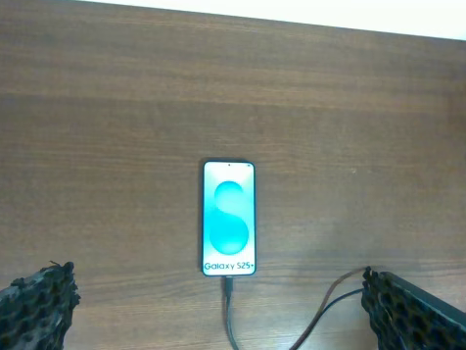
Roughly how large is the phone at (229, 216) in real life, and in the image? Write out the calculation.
Physical span: about 15.8 cm
Endpoints: (229, 161), (229, 275)
Apparent span = 275 - 161 = 114 px
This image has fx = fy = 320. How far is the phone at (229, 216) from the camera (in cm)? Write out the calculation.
Depth = focal length * physical span / apparent span = 320 * 15.8 / 114 = 44.4 cm
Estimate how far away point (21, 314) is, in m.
0.072
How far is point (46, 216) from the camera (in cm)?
41.0
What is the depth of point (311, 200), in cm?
48.4
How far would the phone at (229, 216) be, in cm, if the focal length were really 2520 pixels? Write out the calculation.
Depth = focal length * physical span / apparent span = 2520 * 15.8 / 114 = 349.3 cm
